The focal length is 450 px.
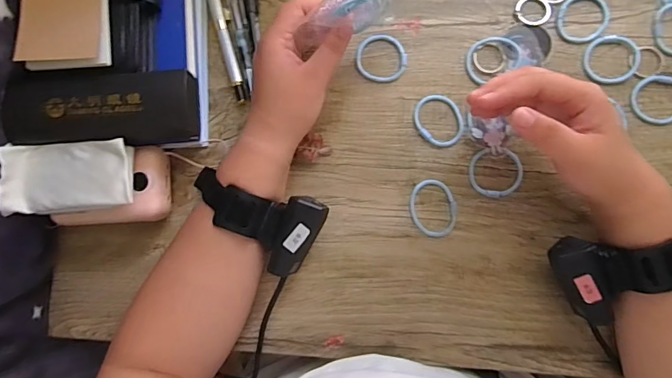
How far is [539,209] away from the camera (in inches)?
16.45

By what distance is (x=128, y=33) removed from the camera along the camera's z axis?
39.7 centimetres

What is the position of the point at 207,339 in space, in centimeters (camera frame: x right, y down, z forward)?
(-10.5, 12.3, 36.8)

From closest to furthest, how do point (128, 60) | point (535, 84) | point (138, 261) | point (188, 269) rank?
point (535, 84), point (188, 269), point (128, 60), point (138, 261)

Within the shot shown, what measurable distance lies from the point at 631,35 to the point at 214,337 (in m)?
0.465

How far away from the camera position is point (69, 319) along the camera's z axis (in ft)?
1.443

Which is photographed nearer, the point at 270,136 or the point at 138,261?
the point at 270,136

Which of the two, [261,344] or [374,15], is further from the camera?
[261,344]

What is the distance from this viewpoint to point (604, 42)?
421mm

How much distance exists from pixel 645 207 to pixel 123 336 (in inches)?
16.21

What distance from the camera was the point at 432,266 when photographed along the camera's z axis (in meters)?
0.420

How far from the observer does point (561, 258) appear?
1.186ft

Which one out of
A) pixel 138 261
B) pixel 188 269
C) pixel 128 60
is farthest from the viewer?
pixel 138 261

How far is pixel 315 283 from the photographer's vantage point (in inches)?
16.59

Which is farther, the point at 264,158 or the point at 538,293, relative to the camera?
the point at 538,293

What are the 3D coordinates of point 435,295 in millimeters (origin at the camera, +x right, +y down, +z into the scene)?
(92, 99, 418)

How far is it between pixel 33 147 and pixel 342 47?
0.284 meters

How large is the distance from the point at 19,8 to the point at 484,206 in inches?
17.56

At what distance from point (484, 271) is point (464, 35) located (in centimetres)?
22.5

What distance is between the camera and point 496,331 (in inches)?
16.21

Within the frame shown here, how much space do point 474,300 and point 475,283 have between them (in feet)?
0.051

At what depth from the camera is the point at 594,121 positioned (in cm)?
32.1

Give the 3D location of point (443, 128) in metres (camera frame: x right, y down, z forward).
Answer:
(0.102, -0.058, 0.427)
